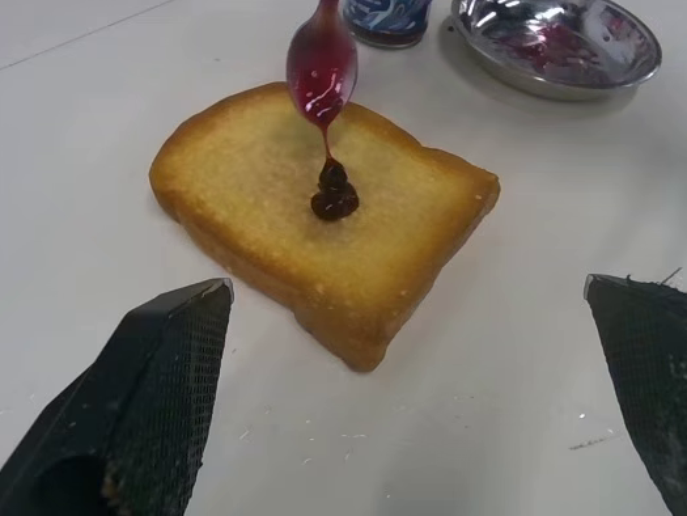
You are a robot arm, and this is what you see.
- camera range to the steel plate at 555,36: 14.2in
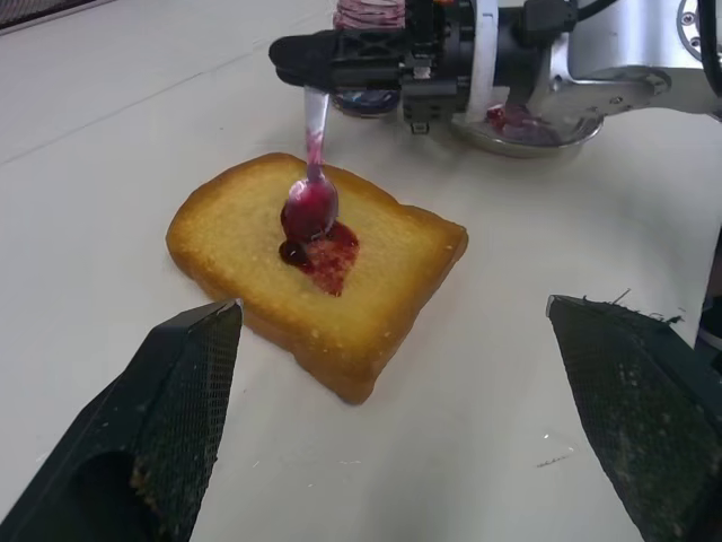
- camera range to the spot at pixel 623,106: 9.1in
